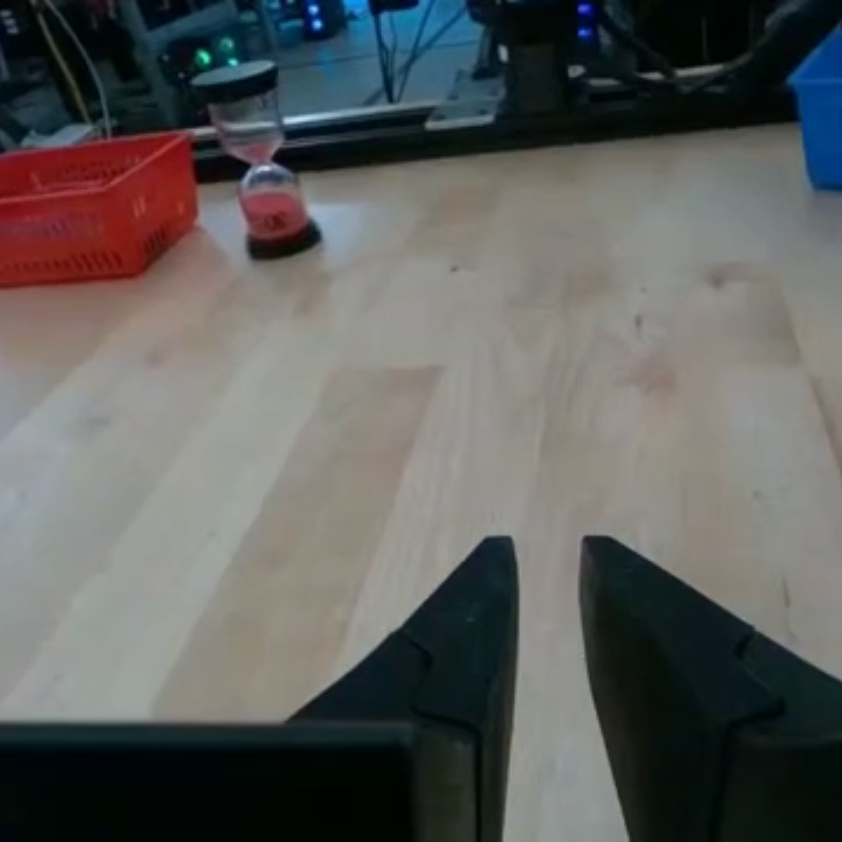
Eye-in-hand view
Is there more horizontal room between the red basket located at (x=61, y=214) and the left edge of the photo than between it and the right edge?
No.
If I push the red basket located at (x=61, y=214) from its left side, will it move away from the centre or toward the centre of the photo?
Toward the centre.
